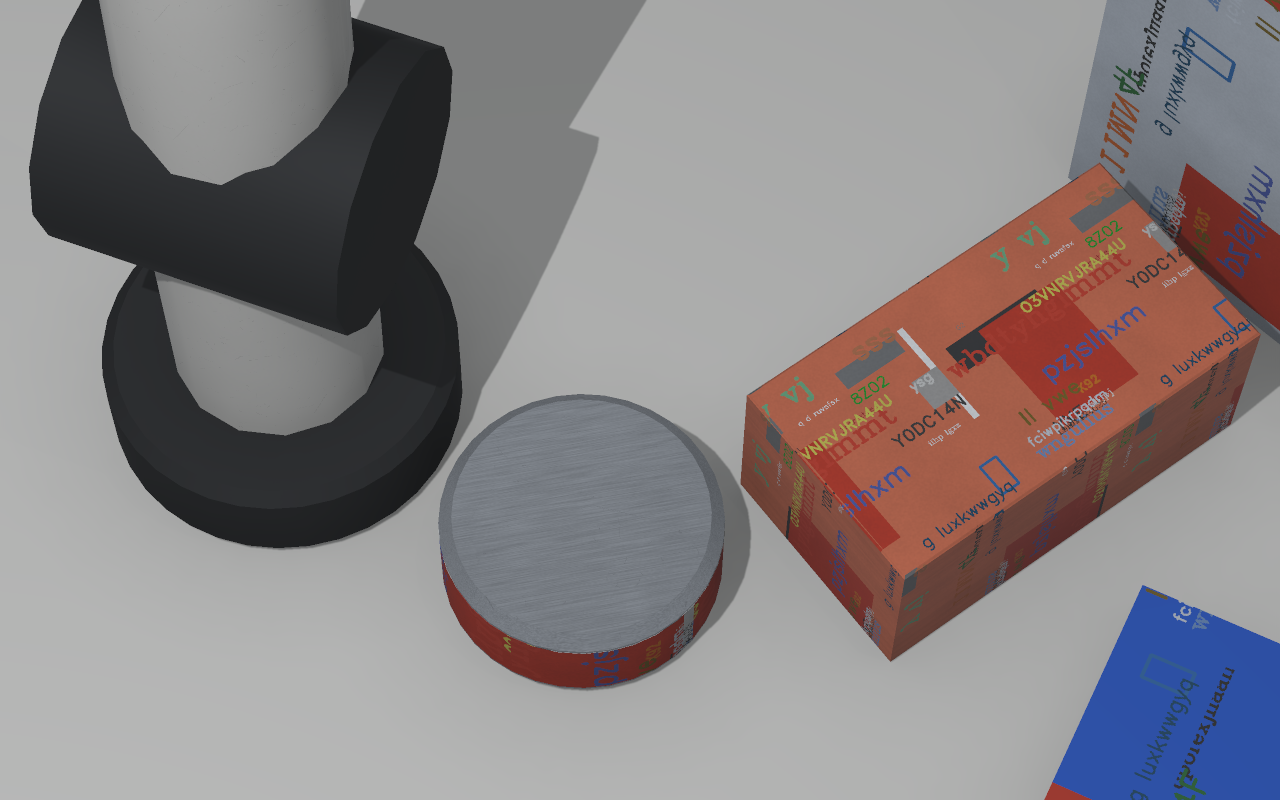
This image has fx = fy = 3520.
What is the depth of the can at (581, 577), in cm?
105.4
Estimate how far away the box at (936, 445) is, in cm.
105.4
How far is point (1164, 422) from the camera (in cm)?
104.9
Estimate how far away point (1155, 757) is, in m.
1.025
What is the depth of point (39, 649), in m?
1.057
